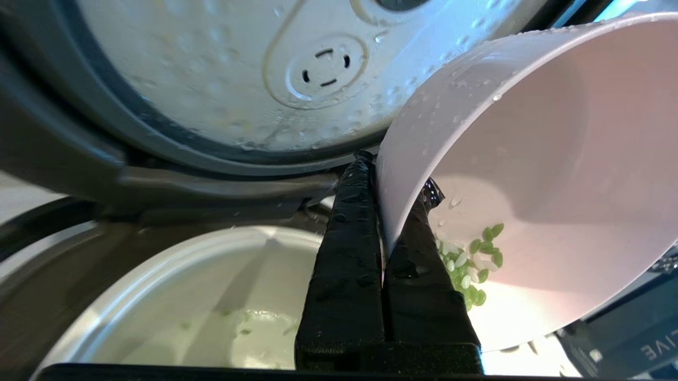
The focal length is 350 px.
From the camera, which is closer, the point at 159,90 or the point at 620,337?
the point at 159,90

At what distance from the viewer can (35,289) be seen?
0.145 metres

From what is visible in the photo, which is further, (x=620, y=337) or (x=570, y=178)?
(x=620, y=337)

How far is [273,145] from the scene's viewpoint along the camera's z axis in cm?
20.5

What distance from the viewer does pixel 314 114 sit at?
0.655ft

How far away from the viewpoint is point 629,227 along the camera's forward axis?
144mm

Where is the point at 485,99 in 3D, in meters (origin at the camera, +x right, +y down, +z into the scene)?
(0.036, -0.024, 0.083)

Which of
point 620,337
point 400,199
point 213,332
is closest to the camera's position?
point 400,199

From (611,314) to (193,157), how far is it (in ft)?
2.111

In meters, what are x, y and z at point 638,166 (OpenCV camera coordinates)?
(0.122, -0.012, 0.139)

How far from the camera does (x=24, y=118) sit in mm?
124

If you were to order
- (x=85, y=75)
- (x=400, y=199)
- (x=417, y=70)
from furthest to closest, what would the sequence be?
1. (x=417, y=70)
2. (x=85, y=75)
3. (x=400, y=199)

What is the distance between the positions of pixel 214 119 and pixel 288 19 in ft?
0.193

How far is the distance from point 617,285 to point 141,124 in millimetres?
214

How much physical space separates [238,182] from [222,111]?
0.052 meters

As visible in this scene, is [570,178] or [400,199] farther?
[570,178]

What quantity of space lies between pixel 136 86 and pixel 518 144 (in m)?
0.164

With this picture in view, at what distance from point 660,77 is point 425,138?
0.090 m

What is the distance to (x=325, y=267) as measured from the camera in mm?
85

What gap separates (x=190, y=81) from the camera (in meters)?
0.146

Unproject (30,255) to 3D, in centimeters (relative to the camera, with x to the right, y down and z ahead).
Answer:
(-14.0, 2.7, 15.6)

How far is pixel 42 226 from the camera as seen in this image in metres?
0.173

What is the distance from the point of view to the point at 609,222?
149 mm
